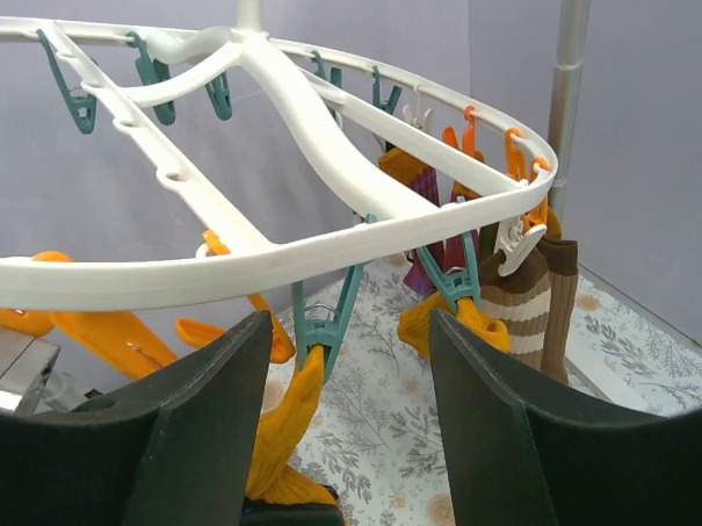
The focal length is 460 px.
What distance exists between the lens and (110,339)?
14.1cm

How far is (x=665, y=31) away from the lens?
0.441 m

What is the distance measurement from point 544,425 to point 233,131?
578 millimetres

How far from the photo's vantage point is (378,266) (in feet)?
2.524

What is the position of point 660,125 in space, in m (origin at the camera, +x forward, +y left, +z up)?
(0.490, -0.338, 0.149)

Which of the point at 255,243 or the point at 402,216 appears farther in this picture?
the point at 402,216

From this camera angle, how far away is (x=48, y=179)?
50.6 cm

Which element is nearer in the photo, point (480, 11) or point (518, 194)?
point (518, 194)

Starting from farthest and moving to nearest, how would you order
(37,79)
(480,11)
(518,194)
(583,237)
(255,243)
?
(583,237) > (480,11) > (37,79) > (518,194) > (255,243)

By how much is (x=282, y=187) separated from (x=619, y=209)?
18.02 inches

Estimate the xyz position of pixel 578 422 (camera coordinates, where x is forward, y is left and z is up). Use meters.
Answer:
(0.060, -0.030, -0.021)

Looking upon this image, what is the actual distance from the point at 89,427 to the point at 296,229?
26.13 inches

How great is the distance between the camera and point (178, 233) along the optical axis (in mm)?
617

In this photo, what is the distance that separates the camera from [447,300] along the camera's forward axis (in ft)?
0.810

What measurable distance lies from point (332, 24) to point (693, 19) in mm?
376

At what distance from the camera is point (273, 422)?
190 millimetres

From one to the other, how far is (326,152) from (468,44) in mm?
565

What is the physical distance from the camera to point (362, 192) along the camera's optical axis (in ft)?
0.668

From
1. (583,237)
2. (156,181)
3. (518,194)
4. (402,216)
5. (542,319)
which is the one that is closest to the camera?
(402,216)

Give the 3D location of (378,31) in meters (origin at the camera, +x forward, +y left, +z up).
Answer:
(0.597, -0.037, 0.304)

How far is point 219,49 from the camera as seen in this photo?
10.51 inches

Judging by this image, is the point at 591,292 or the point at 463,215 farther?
the point at 591,292

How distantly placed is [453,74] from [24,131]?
1.856 ft
